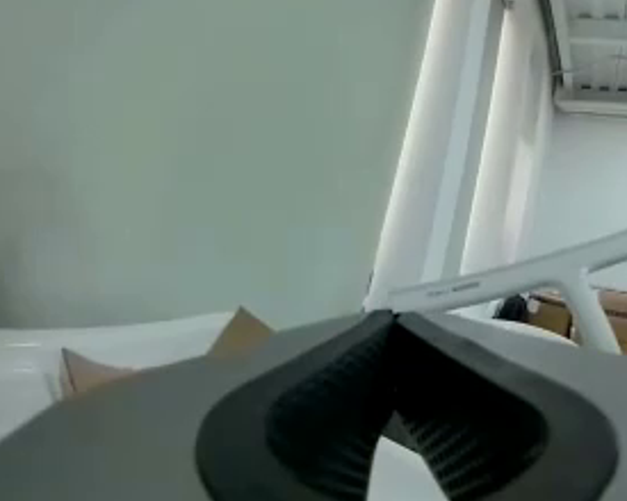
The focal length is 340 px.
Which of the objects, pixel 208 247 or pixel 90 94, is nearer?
pixel 90 94

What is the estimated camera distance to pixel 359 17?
0.85 m

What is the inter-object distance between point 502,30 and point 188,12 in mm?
2178

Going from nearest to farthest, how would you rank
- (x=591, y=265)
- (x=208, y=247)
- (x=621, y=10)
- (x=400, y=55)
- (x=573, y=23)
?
1. (x=591, y=265)
2. (x=208, y=247)
3. (x=400, y=55)
4. (x=621, y=10)
5. (x=573, y=23)

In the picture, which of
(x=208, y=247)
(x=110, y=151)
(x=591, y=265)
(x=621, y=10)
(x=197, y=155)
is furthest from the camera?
(x=621, y=10)

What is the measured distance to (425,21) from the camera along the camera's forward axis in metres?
1.09

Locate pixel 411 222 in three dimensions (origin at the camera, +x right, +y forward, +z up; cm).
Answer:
(36.0, 124.9, 9.7)

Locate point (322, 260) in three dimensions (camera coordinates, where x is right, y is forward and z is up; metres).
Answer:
(0.027, 1.101, -0.033)

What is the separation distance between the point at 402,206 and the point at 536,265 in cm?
110.4

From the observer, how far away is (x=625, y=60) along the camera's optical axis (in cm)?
202.8

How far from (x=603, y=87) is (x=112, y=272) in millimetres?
4487

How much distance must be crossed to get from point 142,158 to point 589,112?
13.333 ft

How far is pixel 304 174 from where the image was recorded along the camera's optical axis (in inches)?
36.38

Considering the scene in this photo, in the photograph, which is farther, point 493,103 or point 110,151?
point 493,103

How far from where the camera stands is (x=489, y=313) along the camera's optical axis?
7.511 feet

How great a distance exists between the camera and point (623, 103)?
2.41 meters

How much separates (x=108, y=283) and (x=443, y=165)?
1.06 meters

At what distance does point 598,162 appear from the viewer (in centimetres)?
274.1

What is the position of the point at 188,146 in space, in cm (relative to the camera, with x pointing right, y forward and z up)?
(-25.6, 66.8, 19.4)

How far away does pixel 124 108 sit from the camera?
55.3cm

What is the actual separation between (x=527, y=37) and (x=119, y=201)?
2.46m

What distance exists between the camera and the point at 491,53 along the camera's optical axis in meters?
1.69

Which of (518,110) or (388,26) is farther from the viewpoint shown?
(518,110)
